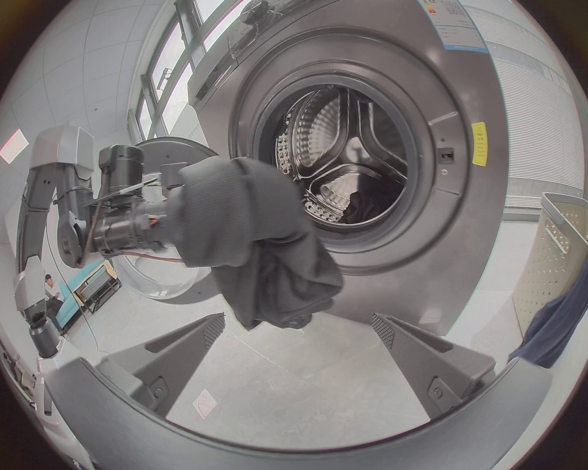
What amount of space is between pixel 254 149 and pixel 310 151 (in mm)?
317

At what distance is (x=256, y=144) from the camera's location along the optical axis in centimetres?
29.5

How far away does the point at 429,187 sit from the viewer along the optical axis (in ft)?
0.583

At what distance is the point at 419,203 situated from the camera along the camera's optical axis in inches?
7.76

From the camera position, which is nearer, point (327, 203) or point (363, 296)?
point (363, 296)

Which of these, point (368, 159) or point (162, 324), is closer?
point (368, 159)

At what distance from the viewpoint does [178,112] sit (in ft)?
4.787

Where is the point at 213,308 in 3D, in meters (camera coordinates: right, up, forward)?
(-0.413, -0.377, 0.714)

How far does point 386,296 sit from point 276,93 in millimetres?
468

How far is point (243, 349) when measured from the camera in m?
0.483

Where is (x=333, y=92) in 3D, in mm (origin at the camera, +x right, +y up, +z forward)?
(124, 450, 390)

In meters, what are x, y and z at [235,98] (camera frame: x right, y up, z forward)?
(-0.119, 0.277, 0.249)

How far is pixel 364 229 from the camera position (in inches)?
12.23

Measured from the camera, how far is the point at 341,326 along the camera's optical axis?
46.3 centimetres

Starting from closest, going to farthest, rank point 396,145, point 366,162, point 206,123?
point 206,123, point 396,145, point 366,162

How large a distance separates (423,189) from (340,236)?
193 millimetres

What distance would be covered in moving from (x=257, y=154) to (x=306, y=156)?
12.73 inches

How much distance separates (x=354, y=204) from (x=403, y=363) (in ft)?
1.355

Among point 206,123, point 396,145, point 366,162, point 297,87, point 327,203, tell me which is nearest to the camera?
point 297,87

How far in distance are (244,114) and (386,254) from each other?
1.299ft

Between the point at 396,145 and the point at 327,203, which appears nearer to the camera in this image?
the point at 396,145

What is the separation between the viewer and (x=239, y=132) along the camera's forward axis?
30.4 centimetres

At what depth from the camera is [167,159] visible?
0.890 feet
